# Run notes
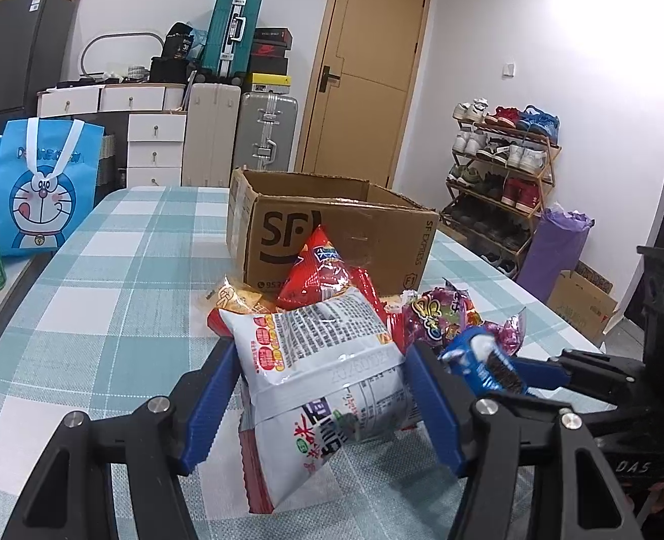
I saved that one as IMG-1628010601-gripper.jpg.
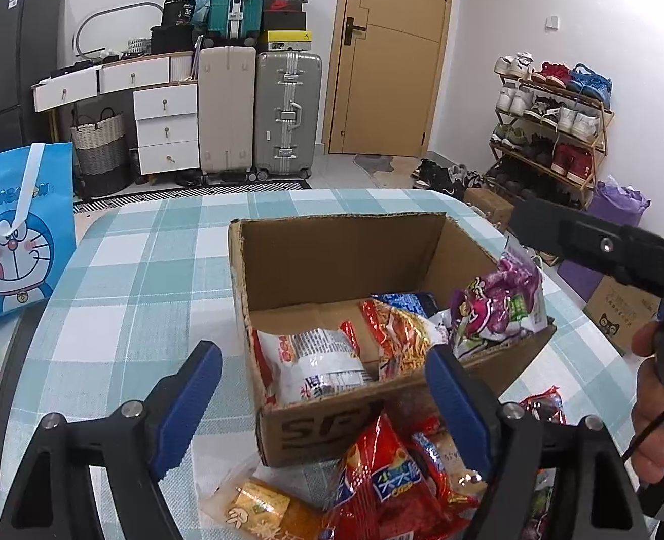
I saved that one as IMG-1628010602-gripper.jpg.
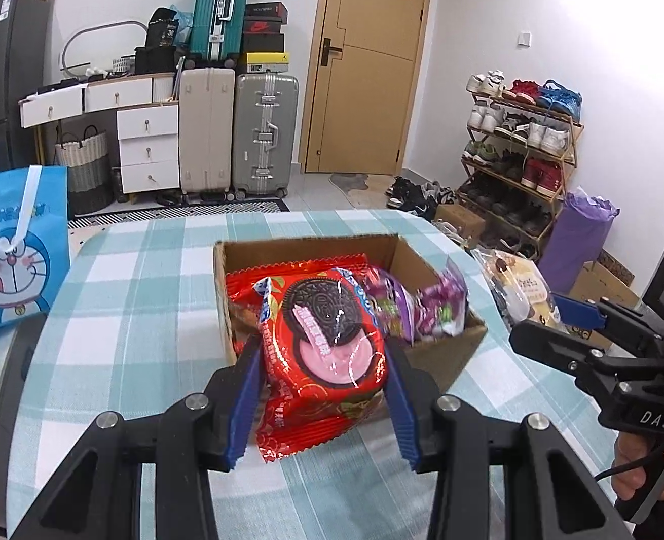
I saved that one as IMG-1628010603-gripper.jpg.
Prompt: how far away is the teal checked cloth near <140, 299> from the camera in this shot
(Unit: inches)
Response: Approx. 17.9 inches.

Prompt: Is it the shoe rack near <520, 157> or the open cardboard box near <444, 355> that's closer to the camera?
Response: The open cardboard box.

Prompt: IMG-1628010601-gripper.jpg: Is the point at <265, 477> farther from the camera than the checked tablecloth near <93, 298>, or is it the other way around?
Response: The checked tablecloth near <93, 298>.

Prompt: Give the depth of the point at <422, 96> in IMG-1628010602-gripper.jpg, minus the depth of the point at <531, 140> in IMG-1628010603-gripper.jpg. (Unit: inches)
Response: 48.1 inches.

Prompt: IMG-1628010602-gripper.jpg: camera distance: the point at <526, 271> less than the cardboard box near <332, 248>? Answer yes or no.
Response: Yes.

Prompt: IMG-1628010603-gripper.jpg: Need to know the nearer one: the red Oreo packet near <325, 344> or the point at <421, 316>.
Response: The red Oreo packet near <325, 344>.

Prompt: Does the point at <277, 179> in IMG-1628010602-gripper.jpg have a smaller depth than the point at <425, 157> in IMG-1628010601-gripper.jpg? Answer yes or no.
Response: Yes.

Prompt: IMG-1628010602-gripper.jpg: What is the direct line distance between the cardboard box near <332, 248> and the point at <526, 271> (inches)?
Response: Approx. 8.2 inches.

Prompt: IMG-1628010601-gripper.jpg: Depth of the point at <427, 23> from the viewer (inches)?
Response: Approx. 109.1 inches.

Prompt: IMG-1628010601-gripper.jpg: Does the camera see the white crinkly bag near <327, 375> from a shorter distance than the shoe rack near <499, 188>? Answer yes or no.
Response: Yes.

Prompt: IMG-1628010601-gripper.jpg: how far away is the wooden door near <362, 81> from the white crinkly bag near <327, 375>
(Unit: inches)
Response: Approx. 137.3 inches.

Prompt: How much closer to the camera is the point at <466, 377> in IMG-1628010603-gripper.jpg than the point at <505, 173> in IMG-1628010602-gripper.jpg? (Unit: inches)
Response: 67.0 inches.

